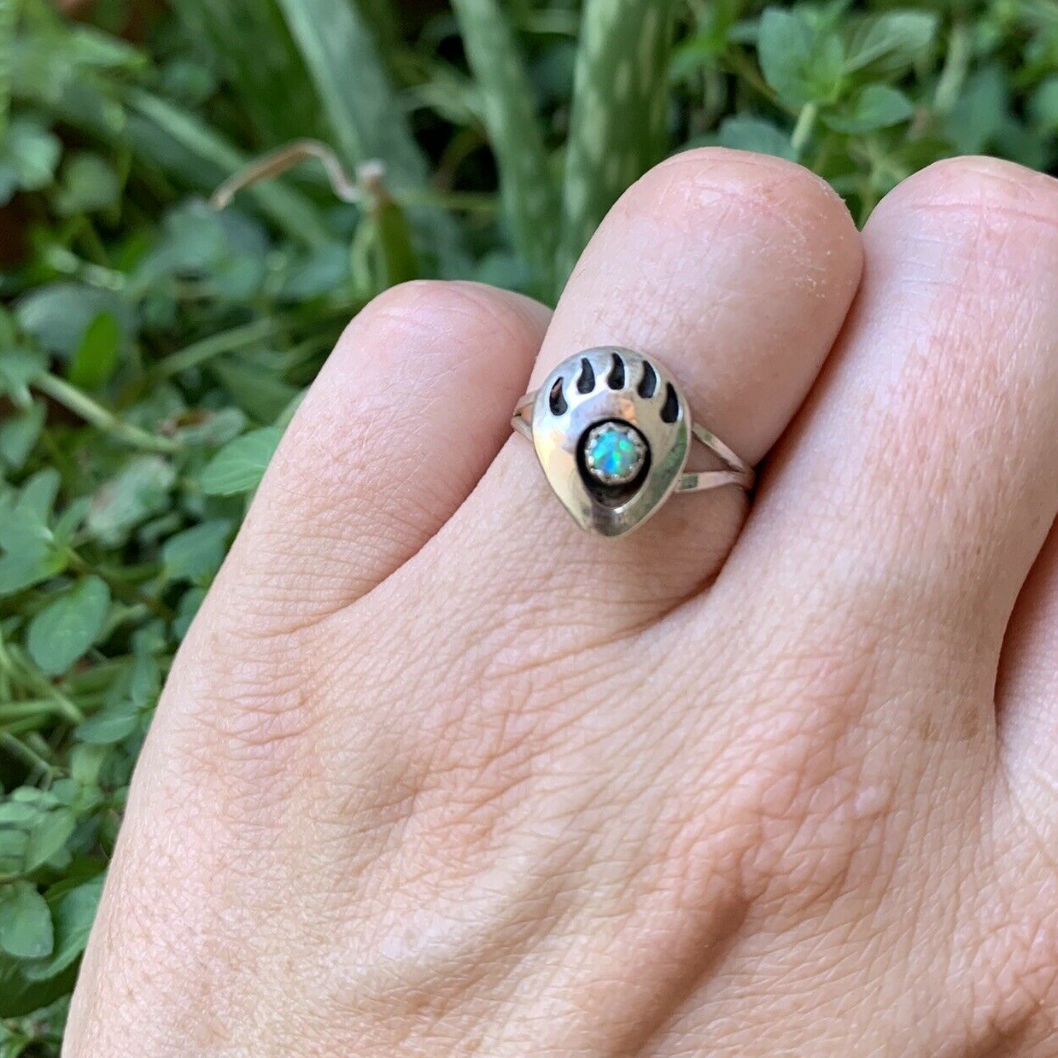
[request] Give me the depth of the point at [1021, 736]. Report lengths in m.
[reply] It's about 0.176 meters away.
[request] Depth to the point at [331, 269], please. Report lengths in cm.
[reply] The point at [331, 269] sits about 27.2 centimeters away.
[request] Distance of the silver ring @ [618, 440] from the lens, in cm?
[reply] About 16.7 centimeters.
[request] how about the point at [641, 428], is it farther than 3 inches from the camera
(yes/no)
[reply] yes
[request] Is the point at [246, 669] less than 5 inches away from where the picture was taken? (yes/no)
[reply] no
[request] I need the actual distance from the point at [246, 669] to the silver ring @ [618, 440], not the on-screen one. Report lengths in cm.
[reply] roughly 4.8 centimeters
